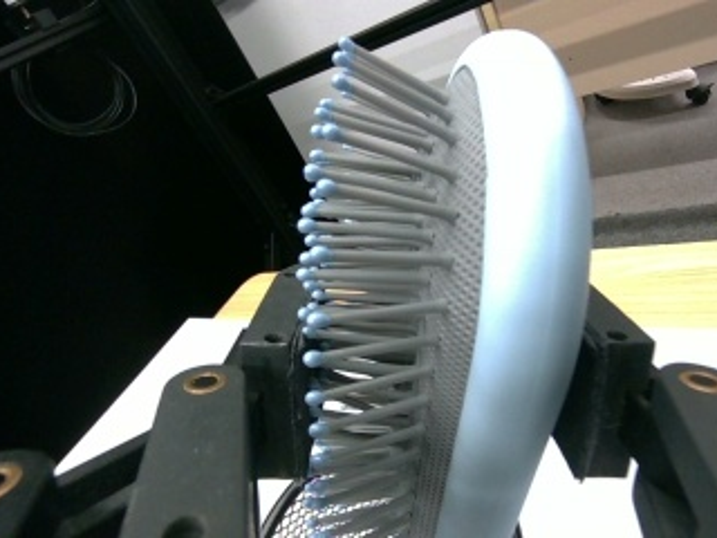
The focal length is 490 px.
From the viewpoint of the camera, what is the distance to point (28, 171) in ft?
3.831

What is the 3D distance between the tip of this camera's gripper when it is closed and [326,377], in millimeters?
39

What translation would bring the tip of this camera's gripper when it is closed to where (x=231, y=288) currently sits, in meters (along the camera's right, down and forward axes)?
(-0.409, 0.053, 1.435)

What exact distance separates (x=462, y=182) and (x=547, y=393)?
1.27 inches

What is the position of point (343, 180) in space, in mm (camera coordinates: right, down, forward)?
(-2, -14, 80)

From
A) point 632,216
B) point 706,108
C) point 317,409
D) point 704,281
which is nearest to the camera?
point 317,409

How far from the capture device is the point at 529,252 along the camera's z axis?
0.062 metres

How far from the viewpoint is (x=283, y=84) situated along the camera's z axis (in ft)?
3.875

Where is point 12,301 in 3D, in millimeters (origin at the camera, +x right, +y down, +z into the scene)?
(-783, 74, 1131)

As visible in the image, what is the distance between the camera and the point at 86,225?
4.103 feet

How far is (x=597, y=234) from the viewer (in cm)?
127.5

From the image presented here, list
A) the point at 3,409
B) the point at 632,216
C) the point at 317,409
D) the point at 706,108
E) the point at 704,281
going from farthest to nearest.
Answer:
the point at 706,108
the point at 632,216
the point at 3,409
the point at 704,281
the point at 317,409

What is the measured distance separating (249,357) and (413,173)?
39 mm

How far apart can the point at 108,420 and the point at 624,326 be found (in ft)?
1.649

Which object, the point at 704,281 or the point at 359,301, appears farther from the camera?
the point at 704,281

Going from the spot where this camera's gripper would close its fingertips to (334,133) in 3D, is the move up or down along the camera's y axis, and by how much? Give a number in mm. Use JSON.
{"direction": "up", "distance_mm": 28}

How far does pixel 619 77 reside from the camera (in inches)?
44.73

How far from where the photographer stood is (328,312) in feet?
0.256

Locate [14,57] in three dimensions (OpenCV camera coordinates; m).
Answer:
(-0.770, -0.475, 1.118)

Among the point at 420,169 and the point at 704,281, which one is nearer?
the point at 420,169

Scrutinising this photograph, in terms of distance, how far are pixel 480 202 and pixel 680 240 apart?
1289mm

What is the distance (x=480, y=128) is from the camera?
2.79 inches

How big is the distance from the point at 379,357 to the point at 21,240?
1.328 m

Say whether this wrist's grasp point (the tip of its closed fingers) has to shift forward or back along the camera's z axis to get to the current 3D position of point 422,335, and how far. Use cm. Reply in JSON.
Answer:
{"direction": "back", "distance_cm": 3.7}

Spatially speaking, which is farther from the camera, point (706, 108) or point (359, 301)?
point (706, 108)

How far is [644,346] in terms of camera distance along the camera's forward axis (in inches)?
2.89
